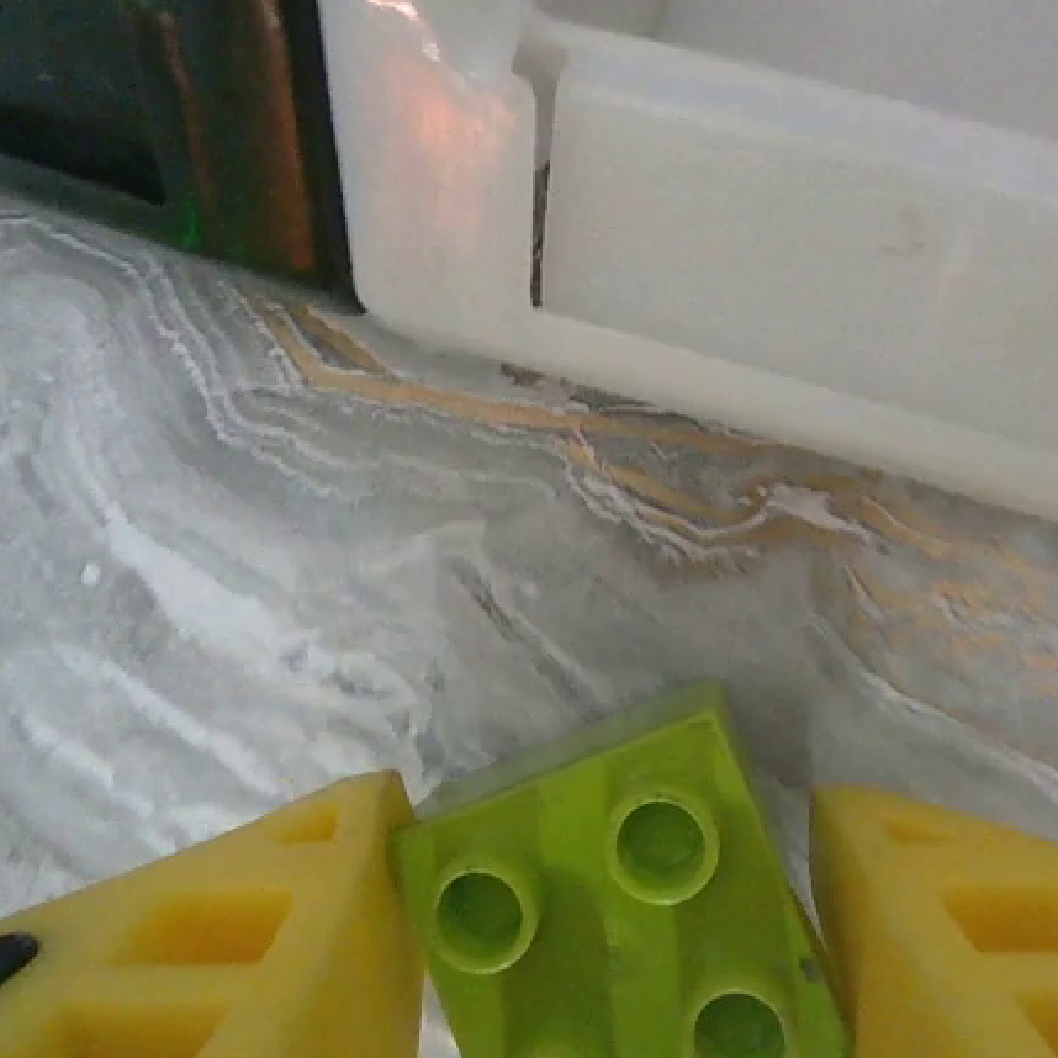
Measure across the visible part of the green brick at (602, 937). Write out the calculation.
Physical size ≈ 3.1 cm
Opposite edges: (442, 1001), (784, 866)
Size in the image = √((784 - 442)² + (1001 - 866)²) = 368 px
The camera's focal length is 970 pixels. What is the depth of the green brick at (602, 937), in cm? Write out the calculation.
Depth = focal length · physical size / size in the image = 970 · 3.1 / 368 = 8.2 cm
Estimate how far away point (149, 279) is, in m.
0.116
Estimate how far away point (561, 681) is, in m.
0.107
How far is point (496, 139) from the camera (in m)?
0.064
